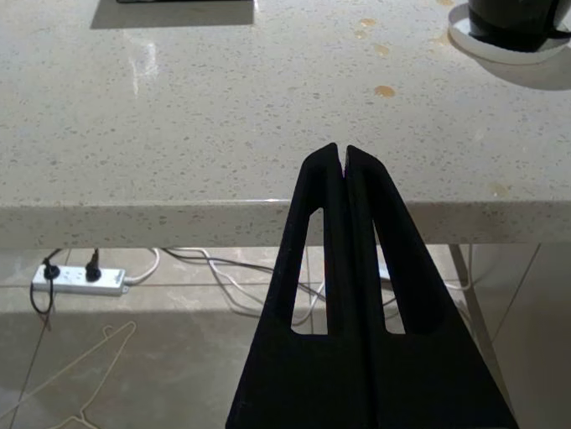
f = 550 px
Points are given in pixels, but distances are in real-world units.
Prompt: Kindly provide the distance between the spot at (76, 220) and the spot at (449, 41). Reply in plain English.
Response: Measured in 3D, the distance from the spot at (76, 220) to the spot at (449, 41) is 35.2 centimeters.

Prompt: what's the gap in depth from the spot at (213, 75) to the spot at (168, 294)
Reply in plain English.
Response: The spot at (168, 294) is more remote from the camera than the spot at (213, 75) by 88.3 centimeters.

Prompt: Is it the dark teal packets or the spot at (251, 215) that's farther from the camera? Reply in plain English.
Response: I can't see the dark teal packets here.

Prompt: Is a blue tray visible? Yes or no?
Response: no

